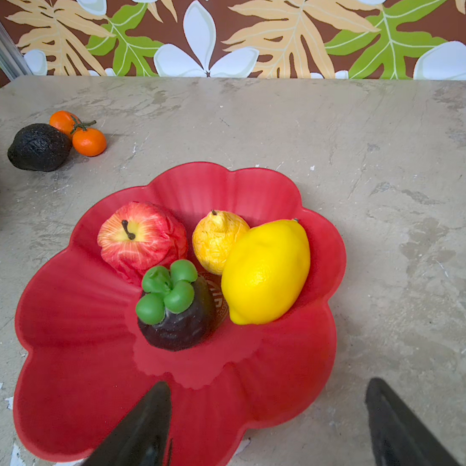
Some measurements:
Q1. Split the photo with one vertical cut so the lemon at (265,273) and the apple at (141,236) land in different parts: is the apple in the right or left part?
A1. left

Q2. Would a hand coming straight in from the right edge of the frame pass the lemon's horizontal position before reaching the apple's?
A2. yes

